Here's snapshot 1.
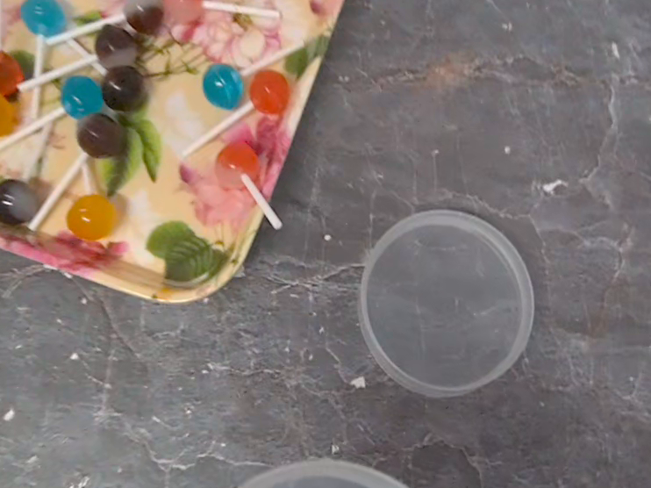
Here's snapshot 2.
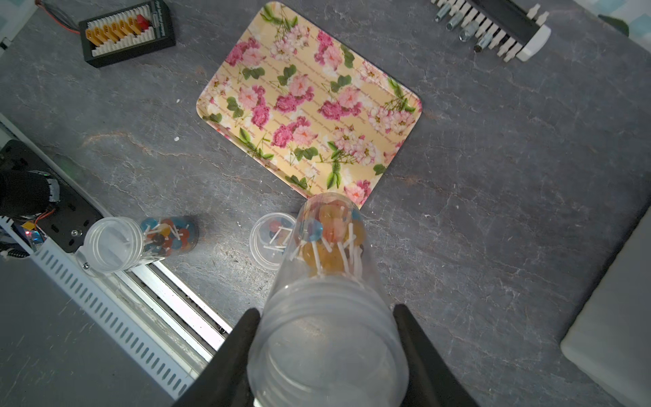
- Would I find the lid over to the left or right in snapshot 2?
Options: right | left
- left
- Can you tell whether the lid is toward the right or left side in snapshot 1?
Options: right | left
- right
